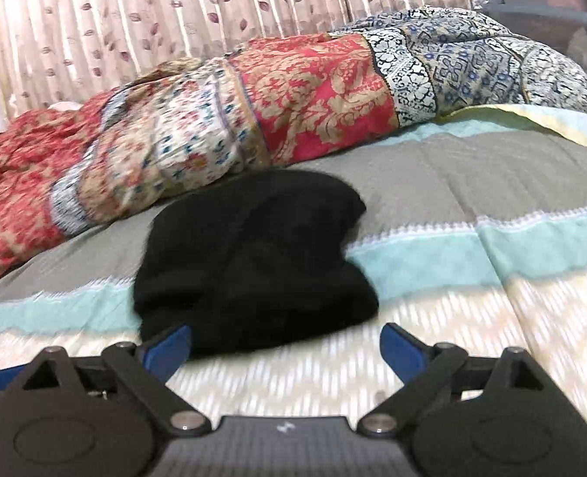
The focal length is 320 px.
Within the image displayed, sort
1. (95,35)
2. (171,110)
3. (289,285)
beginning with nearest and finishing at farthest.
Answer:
1. (289,285)
2. (171,110)
3. (95,35)

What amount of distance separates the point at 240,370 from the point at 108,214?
0.421 metres

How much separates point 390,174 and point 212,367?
317mm

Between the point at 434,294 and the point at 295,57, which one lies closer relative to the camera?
the point at 434,294

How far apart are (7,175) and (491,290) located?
1092 mm

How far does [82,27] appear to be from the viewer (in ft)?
2.682

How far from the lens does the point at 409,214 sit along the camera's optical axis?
33.0 centimetres

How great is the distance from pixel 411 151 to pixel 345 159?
3.97 inches

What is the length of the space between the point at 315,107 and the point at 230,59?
0.367 metres

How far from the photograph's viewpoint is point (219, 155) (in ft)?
1.594

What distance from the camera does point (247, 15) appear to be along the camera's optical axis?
904mm

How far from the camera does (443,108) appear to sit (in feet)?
1.577

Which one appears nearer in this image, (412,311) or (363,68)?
(412,311)

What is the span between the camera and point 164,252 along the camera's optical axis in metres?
0.266

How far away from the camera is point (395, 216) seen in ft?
1.092

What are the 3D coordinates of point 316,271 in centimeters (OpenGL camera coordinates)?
(1.6, -2.3, -23.2)

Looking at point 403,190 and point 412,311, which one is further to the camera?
point 403,190

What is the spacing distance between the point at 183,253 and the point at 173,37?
0.994m

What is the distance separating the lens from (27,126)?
0.747 m

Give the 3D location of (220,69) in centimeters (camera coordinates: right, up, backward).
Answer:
(-16.2, 38.7, -65.6)

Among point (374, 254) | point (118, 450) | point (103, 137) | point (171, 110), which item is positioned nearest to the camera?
point (118, 450)

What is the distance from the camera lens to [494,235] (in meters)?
0.268

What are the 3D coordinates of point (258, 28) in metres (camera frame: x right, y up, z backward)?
(-0.113, 0.721, -0.941)
